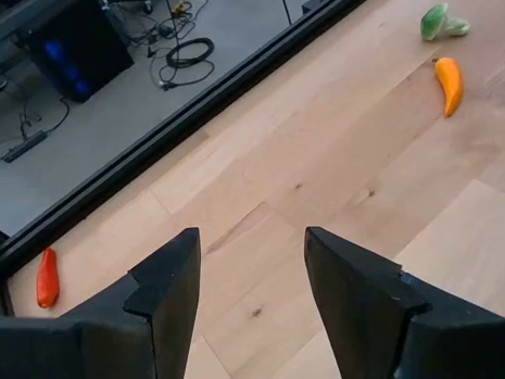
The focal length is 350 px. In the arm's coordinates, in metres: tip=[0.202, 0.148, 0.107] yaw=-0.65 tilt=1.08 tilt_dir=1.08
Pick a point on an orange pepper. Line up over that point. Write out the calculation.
Orange pepper: at (449, 74)
Going straight down, the gripper lands at: (298, 353)
Offset right in the picture ≈ 0.143 m
Offset up in the picture ≈ 0.180 m
Picture right, in the arm's axes = (cos(yaw), sin(yaw)) = (cos(-0.65), sin(-0.65)) = (0.796, -0.605)
Picture up, in the arm's axes = (-sin(yaw), cos(yaw)) = (0.605, 0.796)
Move = offset right × picture right + offset up × picture up = 0.143 × (0.796, -0.605) + 0.180 × (0.605, 0.796) = (0.223, 0.057) m
Goal = tip + move = (0.202, 0.148) + (0.223, 0.057) = (0.425, 0.205) m
Length of the move = √(0.223² + 0.057²) = 0.230 m
Already lined up (within 0.02 m)? 0.230 ≥ 0.02, so no
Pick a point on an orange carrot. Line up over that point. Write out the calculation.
Orange carrot: at (48, 277)
Going straight down, the gripper lands at: (298, 353)
Offset right in the picture ≈ -0.189 m
Offset up in the picture ≈ 0.071 m
Picture right, in the arm's axes = (cos(yaw), sin(yaw)) = (cos(-0.65), sin(-0.65)) = (0.796, -0.605)
Picture up, in the arm's axes = (-sin(yaw), cos(yaw)) = (0.605, 0.796)
Move = offset right × picture right + offset up × picture up = -0.189 × (0.796, -0.605) + 0.071 × (0.605, 0.796) = (-0.107, 0.171) m
Goal = tip + move = (0.202, 0.148) + (-0.107, 0.171) = (0.095, 0.319) m
Length of the move = √((-0.107)² + 0.171²) = 0.202 m
Already lined up (within 0.02 m)? 0.202 ≥ 0.02, so no
